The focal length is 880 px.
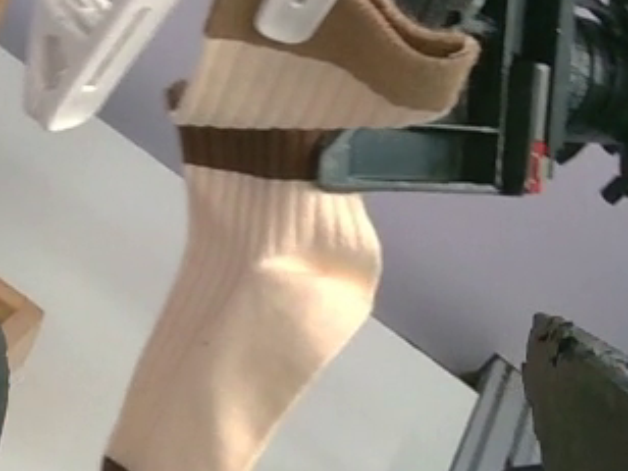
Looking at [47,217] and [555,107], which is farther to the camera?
[47,217]

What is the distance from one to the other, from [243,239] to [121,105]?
25.68 inches

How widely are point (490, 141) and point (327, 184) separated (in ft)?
0.248

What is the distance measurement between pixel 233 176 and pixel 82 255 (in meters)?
0.457

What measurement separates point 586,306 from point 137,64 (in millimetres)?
508

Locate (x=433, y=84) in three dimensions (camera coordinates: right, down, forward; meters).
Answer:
(0.032, -0.041, 0.240)

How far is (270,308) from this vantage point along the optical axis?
30.4 centimetres

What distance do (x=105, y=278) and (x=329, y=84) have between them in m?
0.513

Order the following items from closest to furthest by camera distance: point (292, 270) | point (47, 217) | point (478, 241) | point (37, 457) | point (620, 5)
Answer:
1. point (292, 270)
2. point (620, 5)
3. point (37, 457)
4. point (47, 217)
5. point (478, 241)

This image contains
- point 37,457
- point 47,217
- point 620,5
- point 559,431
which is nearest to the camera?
point 559,431

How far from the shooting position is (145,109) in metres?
0.912

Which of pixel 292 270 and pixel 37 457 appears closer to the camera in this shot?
pixel 292 270

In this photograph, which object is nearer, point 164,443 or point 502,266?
point 164,443

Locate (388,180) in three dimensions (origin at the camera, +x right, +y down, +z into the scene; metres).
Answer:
(0.026, -0.019, 0.310)

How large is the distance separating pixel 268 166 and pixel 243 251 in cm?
3.3

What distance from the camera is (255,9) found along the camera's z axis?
8.96 inches

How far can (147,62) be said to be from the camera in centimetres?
89.4

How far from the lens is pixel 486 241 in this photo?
0.847m

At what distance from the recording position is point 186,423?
32.4cm

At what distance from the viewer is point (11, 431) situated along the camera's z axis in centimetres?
57.9

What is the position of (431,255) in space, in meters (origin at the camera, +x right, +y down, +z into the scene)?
(0.115, 0.020, 0.879)

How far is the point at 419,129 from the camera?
0.317 metres

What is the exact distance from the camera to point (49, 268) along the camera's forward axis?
0.701m
